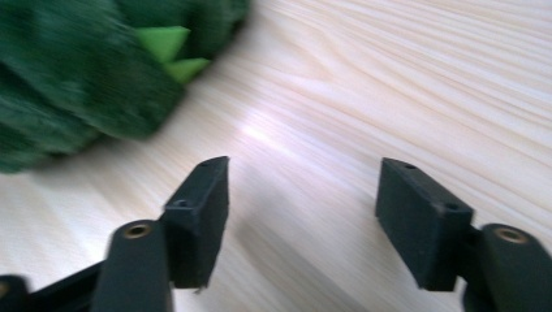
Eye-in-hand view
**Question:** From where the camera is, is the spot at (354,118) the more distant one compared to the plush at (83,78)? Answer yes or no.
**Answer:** yes

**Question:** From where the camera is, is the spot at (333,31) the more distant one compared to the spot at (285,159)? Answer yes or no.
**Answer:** yes

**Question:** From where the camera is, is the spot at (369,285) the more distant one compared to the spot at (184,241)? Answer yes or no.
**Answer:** yes

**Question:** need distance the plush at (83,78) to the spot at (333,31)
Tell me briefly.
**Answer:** A string stretched from the plush at (83,78) to the spot at (333,31) would measure 12.7 centimetres.

